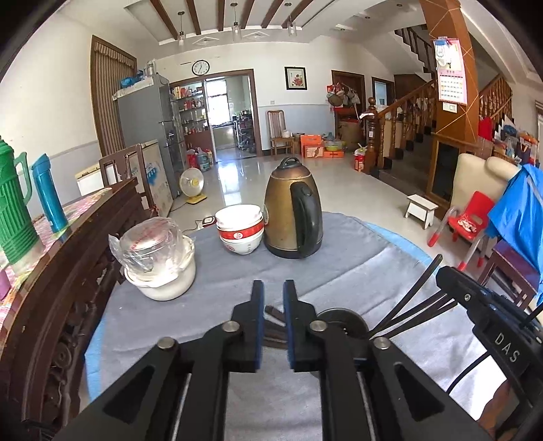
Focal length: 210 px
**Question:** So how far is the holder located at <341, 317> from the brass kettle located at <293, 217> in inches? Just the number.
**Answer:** 10.2

